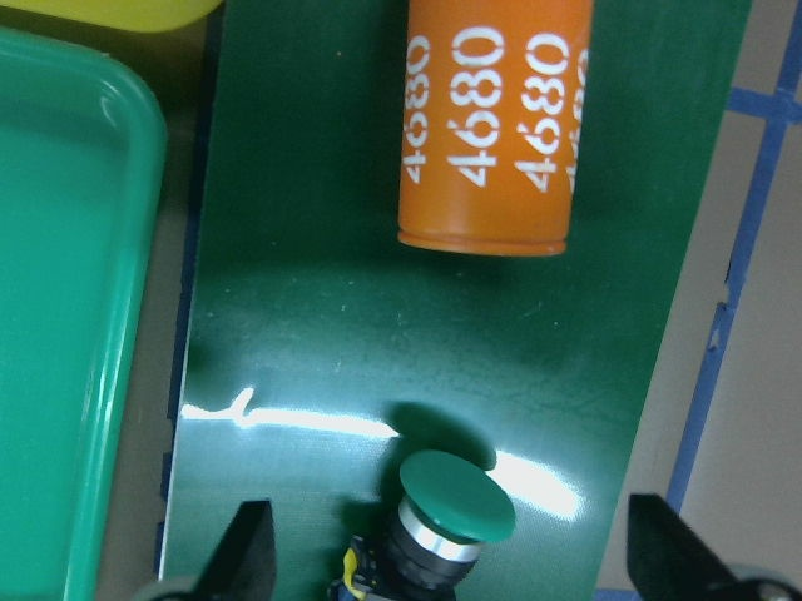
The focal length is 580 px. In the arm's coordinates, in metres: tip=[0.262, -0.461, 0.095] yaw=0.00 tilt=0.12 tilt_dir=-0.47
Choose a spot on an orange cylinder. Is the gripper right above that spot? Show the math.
Orange cylinder: pixel (494, 90)
Where the gripper would land: (438, 486)
Error right in the picture ≈ 0.010 m
Error up in the picture ≈ 0.108 m
Picture right, in the arm's axes = (cos(yaw), sin(yaw)) = (cos(0.00), sin(0.00)) = (1.000, 0.000)
Picture up, in the arm's axes = (-sin(yaw), cos(yaw)) = (0.000, 1.000)
Move = error right · picture right + error up · picture up = 0.010 · (1.000, 0.000) + 0.108 · (0.000, 1.000) = (0.010, 0.108) m
Goal = tip + move = (0.262, -0.461) + (0.010, 0.108) = (0.272, -0.353) m
Distance to move = √(0.010² + 0.108²) = 0.108 m
Lined up (within 0.02 m)? 0.108 ≥ 0.02, so no
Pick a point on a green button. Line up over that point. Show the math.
Green button: pixel (446, 487)
Where the gripper would land: (438, 486)
Error right in the picture ≈ 0.003 m
Error up in the picture ≈ -0.002 m
Picture right, in the arm's axes = (cos(yaw), sin(yaw)) = (cos(0.00), sin(0.00)) = (1.000, 0.000)
Picture up, in the arm's axes = (-sin(yaw), cos(yaw)) = (0.000, 1.000)
Move = error right · picture right + error up · picture up = 0.003 · (1.000, 0.000) + (-0.002) · (0.000, 1.000) = (0.003, -0.002) m
Goal = tip + move = (0.262, -0.461) + (0.003, -0.002) = (0.265, -0.463) m
Distance to move = √(0.003² + (-0.002)²) = 0.004 m
Already lined up (within 0.02 m)? 0.004 < 0.02, so yes
